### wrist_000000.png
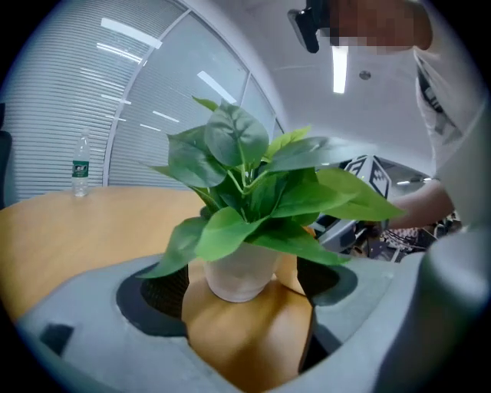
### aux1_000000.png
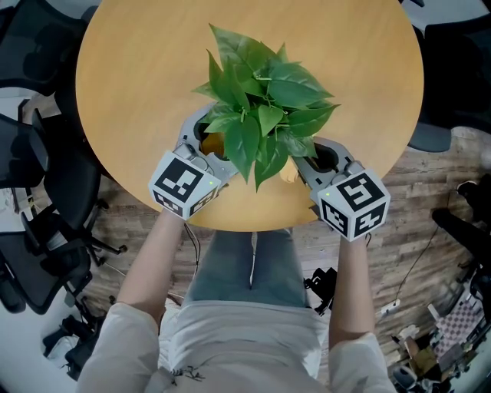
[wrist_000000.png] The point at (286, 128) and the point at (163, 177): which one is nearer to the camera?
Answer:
The point at (163, 177).
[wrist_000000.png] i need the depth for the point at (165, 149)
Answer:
73 cm.
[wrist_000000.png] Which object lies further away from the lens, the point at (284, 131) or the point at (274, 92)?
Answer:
The point at (284, 131).
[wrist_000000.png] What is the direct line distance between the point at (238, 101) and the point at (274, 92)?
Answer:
143 cm.
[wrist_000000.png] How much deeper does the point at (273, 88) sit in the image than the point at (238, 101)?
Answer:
64 cm.
